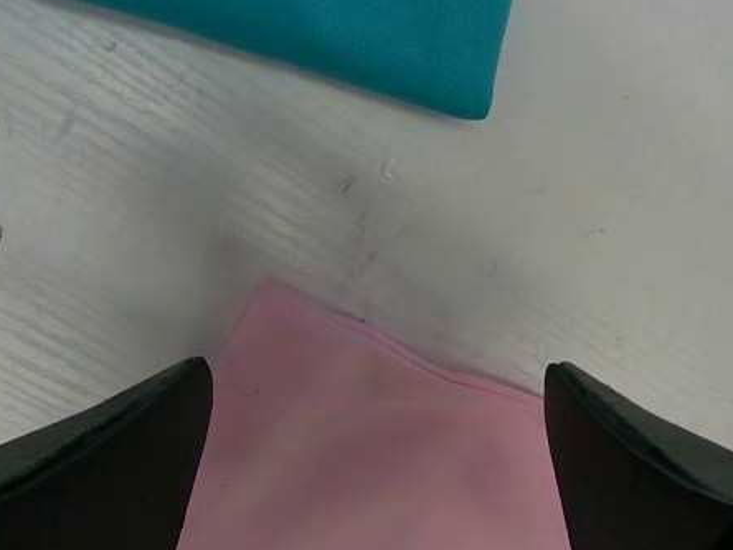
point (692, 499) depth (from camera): 7.1 centimetres
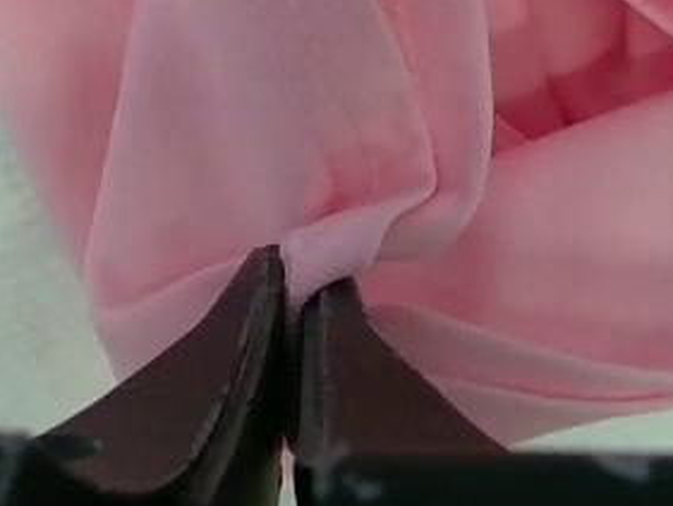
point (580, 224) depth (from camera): 20.3 centimetres
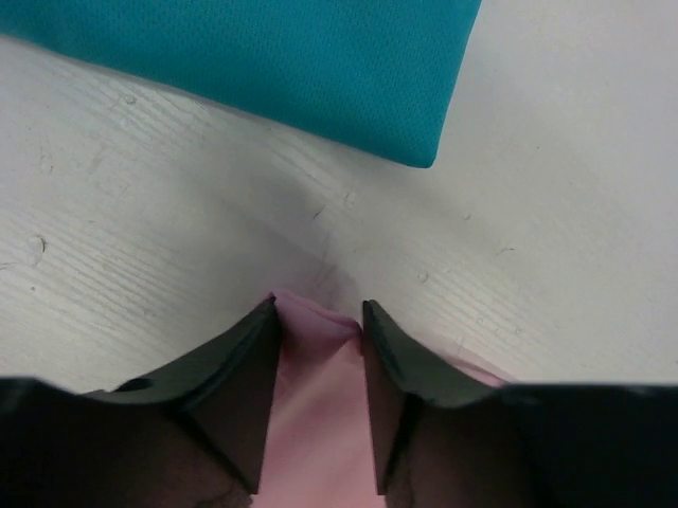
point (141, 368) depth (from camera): 14.9 centimetres
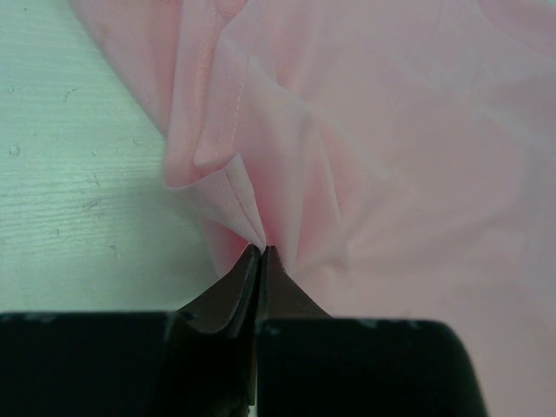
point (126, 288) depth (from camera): 17.9 centimetres
